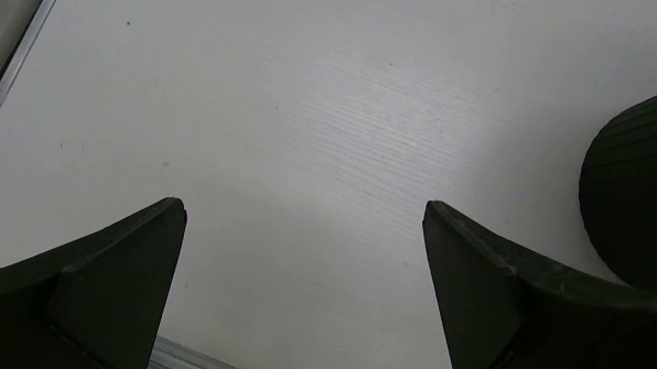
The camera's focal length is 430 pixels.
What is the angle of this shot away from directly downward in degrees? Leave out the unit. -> 5
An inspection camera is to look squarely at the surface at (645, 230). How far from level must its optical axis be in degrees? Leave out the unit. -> 8
